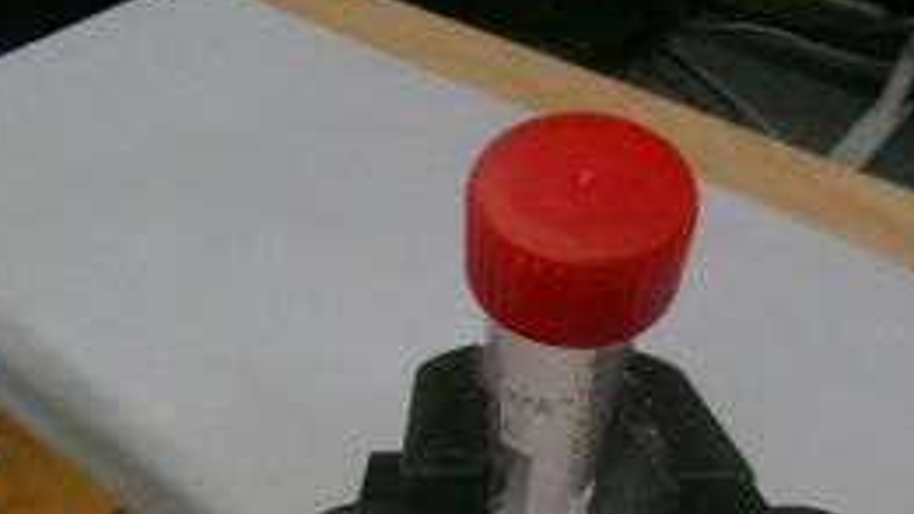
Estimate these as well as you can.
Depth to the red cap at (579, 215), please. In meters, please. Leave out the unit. 0.053
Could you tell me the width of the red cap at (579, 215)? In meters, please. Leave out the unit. 0.016
